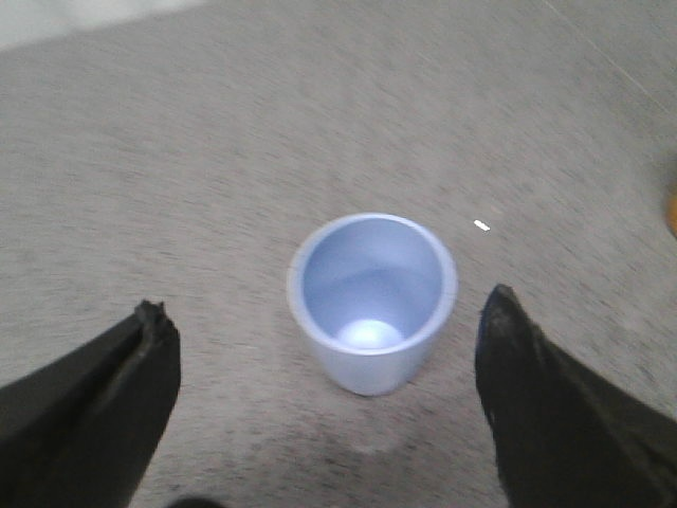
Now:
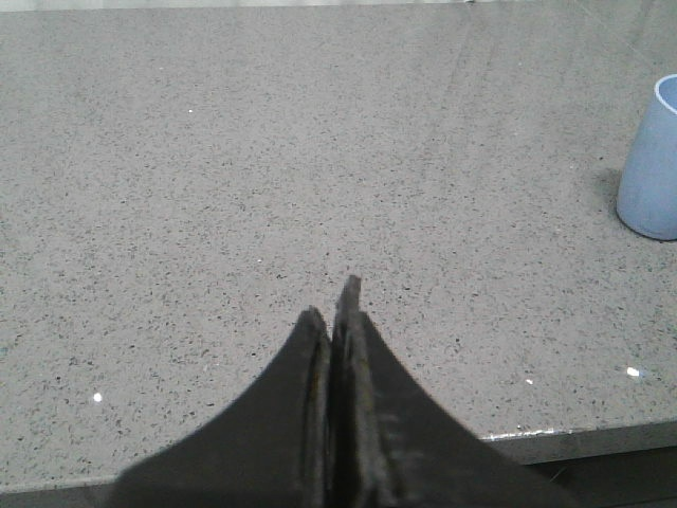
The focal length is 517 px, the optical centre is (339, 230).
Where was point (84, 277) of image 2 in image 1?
out of view
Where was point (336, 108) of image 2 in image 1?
[207, 176]
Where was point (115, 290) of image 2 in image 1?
out of view
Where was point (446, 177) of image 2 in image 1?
hidden
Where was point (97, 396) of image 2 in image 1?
out of view
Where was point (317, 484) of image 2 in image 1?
on the gripper
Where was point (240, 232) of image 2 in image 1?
hidden
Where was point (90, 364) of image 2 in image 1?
out of view
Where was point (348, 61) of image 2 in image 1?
[210, 92]
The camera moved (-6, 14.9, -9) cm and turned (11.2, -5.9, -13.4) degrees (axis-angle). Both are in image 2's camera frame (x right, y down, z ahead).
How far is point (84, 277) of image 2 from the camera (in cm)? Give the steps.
Same point in image 1: out of view, so can't triangulate
Depth ≈ 36.5 cm
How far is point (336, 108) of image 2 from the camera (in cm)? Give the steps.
Same point in image 1: (207, 176)
Lens distortion: small
Corrected for the turn = (207, 176) rotated by (-11.2, 5.9, 13.4) degrees = (267, 254)
Disparity in y = 254 − 108 = 146 px
Pixels from centre = 254 − 230 = 24 px
Depth = (focal length × move down − pixels from centre × move ahead) ÷ disparity = (517 × 14.9 − 24 × (-9)) ÷ 146 = (7703.3 − (-216)) ÷ 146 = 7919.3 ÷ 146 = 54.2 cm
